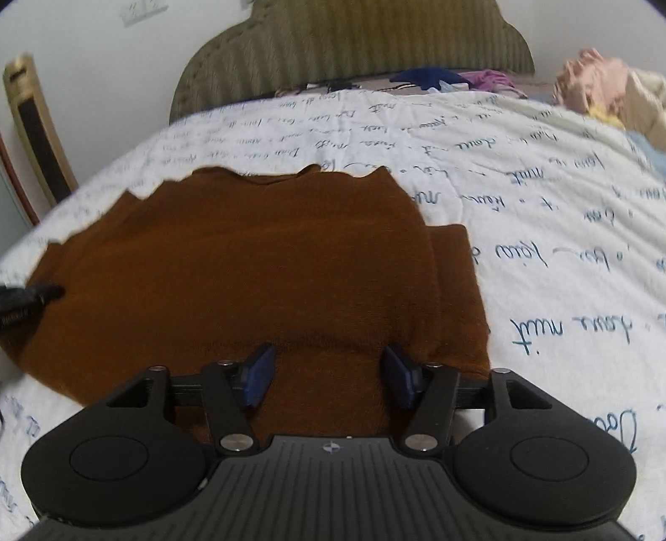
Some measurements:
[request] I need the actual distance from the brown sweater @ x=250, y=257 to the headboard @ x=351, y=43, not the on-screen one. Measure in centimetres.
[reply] Straight line: 124.5 centimetres.
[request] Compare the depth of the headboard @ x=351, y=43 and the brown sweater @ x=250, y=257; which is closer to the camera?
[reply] The closer one is the brown sweater.
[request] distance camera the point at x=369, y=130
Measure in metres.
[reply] 0.389 metres from the camera.
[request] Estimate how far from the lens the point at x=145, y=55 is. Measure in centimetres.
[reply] Roughly 76.0 centimetres.
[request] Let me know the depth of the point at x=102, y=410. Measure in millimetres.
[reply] Looks like 54 millimetres.
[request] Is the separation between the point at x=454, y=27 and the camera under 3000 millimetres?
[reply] yep
